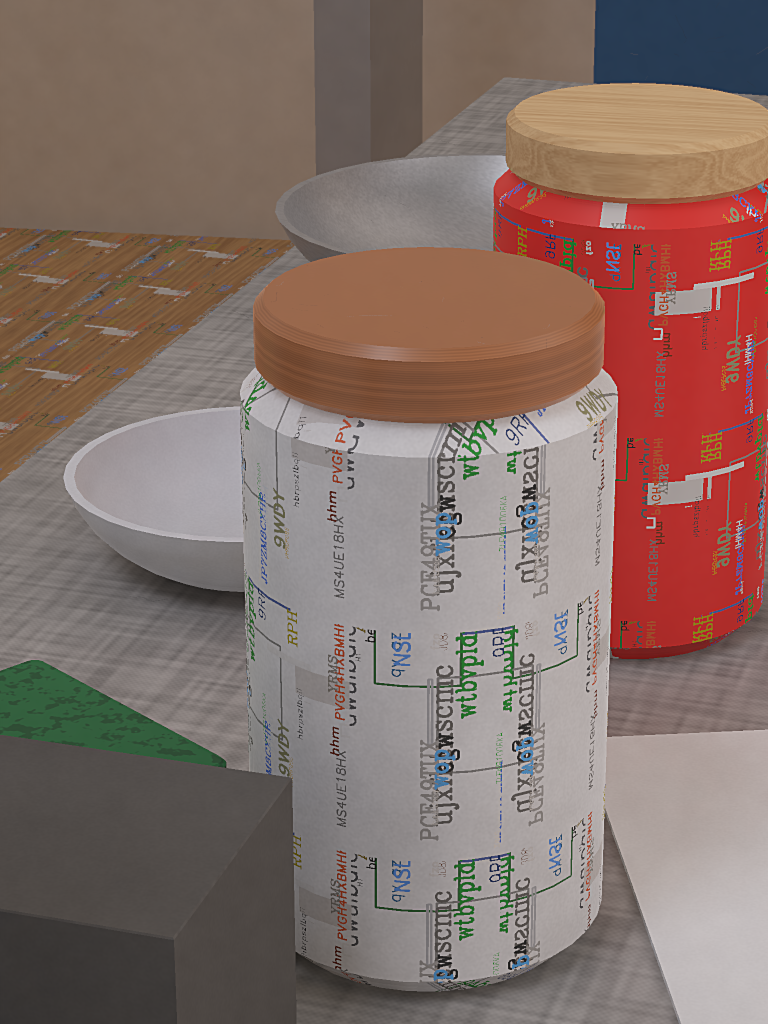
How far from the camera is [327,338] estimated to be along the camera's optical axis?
502 millimetres

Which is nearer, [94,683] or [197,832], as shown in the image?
[197,832]

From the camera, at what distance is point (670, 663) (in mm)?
696

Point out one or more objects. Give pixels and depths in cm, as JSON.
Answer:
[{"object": "jar", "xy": [673, 332], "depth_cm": 65.8}]

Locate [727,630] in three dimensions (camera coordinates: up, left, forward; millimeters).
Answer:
(-31, -91, 699)

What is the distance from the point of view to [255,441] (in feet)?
1.709

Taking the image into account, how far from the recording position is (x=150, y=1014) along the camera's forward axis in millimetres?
461

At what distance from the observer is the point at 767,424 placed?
690mm

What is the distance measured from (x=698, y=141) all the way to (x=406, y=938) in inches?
8.65

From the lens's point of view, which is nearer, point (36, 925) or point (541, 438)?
point (36, 925)

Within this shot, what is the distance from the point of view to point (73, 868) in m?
0.476

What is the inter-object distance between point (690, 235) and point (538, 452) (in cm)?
16.2

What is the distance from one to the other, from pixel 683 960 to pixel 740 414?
170mm

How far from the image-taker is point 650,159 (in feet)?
2.112

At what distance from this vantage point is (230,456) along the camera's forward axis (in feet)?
2.605

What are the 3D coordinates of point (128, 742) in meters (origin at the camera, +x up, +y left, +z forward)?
(-0.051, 0.056, 0.582)

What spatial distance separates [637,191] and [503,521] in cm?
16.6
